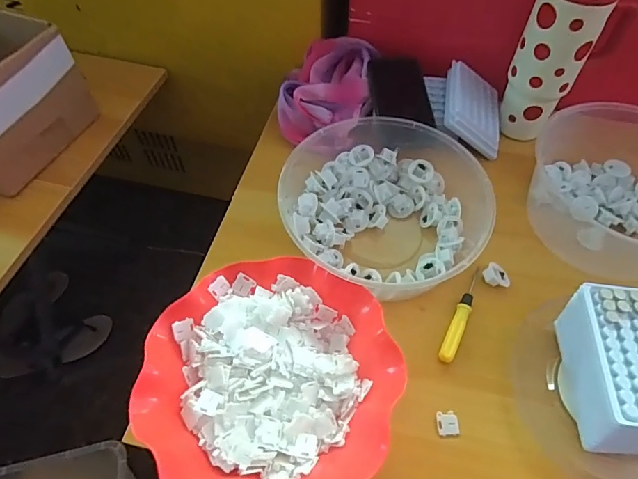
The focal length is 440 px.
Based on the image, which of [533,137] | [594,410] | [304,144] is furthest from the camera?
[533,137]

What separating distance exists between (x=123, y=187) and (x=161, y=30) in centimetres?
48.7

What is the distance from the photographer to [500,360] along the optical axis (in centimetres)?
44.0

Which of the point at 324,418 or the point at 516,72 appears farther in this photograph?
the point at 516,72

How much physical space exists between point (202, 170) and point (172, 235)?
194 millimetres

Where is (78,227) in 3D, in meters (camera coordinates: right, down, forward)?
(-0.591, -0.030, 1.107)

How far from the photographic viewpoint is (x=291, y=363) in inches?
16.18

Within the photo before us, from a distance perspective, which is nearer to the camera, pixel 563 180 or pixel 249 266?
pixel 249 266

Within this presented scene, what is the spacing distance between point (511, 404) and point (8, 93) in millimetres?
715

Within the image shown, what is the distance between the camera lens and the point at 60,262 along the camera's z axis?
3.577 ft

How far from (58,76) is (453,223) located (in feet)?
1.973

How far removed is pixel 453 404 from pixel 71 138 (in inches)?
27.02

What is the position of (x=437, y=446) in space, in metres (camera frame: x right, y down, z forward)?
(0.121, 0.210, 0.437)

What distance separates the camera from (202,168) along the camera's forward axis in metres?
1.175

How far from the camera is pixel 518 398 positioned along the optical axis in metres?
0.421

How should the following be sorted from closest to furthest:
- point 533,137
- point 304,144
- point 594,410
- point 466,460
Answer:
point 594,410 → point 466,460 → point 304,144 → point 533,137

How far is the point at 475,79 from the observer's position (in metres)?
0.649

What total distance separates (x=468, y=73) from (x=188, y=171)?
2.645 ft

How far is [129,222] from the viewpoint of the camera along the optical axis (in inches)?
45.80

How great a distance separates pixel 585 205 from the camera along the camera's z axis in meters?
0.542

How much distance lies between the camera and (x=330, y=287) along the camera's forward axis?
44.1 centimetres

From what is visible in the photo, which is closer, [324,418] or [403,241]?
[324,418]

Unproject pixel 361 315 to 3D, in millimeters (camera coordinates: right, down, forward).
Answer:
(43, 75, 430)
